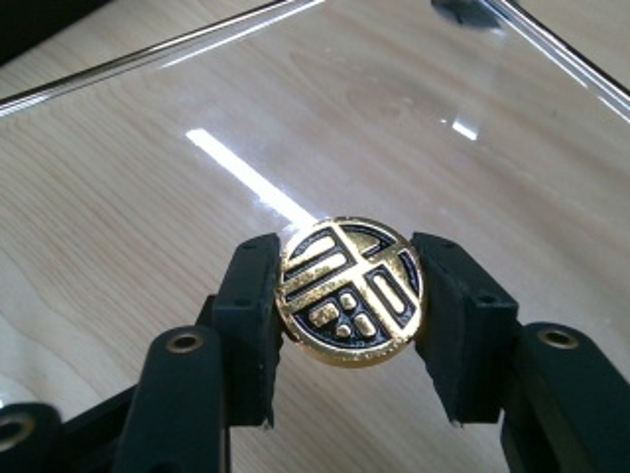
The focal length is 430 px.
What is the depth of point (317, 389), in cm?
14.9
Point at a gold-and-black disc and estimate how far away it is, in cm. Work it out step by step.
Location: (351, 284)
Endpoints: (276, 291), (422, 291)
Apparent size = 422 - 276 = 146 px
True size ≈ 2.7 cm
Distance from the camera = focal length · true size / apparent size = 430 · 2.7 / 146 = 8.0 cm
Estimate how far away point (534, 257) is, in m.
0.171
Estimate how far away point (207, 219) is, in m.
0.180
